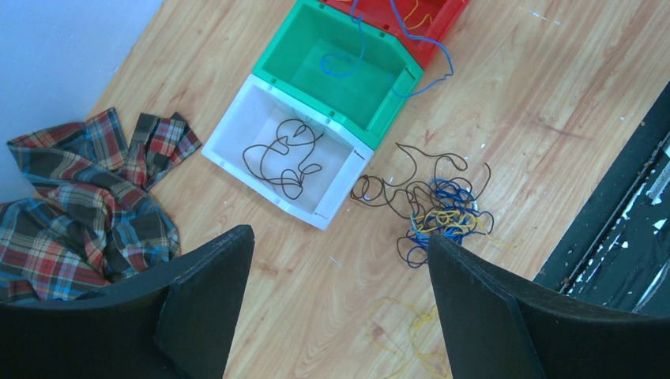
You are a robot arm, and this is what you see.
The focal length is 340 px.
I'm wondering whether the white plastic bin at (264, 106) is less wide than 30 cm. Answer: Yes
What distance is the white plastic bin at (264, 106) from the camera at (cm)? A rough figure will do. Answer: 48
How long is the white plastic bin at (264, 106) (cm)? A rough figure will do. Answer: 18
